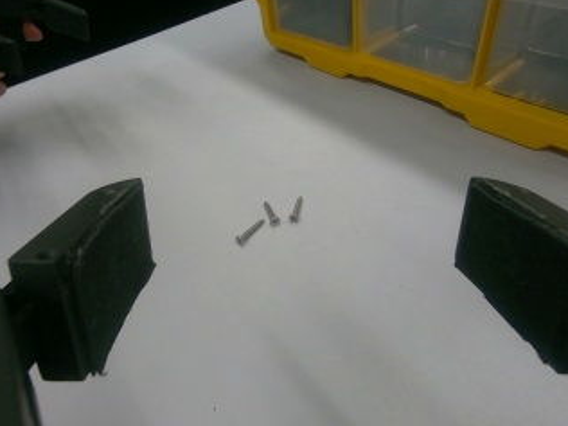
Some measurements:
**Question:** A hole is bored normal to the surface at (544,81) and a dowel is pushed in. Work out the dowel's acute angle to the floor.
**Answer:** Around 3°.

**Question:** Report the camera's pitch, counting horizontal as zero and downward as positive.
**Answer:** Around 44°.

